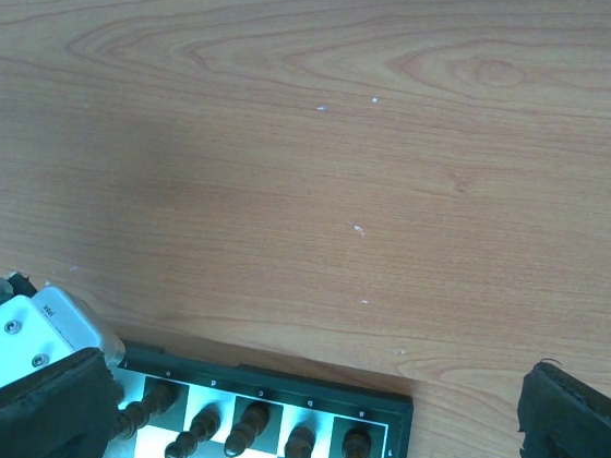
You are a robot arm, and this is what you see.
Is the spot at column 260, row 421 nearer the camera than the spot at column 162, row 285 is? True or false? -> True
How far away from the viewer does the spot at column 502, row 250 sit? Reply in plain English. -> I'd estimate 25.9 cm.
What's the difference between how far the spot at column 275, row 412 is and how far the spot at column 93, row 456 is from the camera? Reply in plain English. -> 17.9 cm, approximately.
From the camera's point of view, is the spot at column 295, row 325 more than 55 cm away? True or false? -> False
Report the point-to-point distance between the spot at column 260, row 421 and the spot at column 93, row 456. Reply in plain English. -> 18.6 cm or so.
